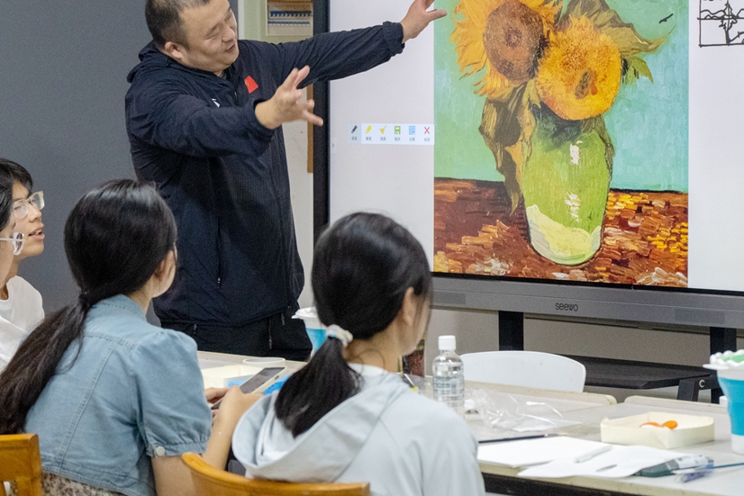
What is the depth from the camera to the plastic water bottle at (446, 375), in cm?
446.3
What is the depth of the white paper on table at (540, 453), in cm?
380.3
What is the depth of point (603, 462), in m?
3.60
